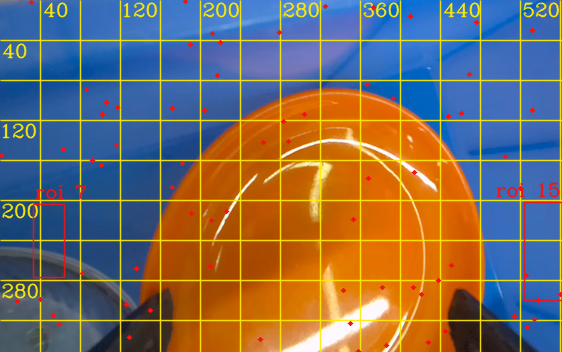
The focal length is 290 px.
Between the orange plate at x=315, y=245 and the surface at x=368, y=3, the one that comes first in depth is the surface at x=368, y=3.
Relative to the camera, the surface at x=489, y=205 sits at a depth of seventeen centimetres.
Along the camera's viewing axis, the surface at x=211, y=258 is eleven centimetres out.
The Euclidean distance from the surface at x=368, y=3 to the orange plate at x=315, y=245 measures nine centimetres.
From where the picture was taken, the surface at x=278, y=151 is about eleven centimetres away.
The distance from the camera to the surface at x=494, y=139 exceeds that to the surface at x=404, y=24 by six centimetres.
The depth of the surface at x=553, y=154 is thirteen centimetres.
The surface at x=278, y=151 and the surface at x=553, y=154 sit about thirteen centimetres from each other.
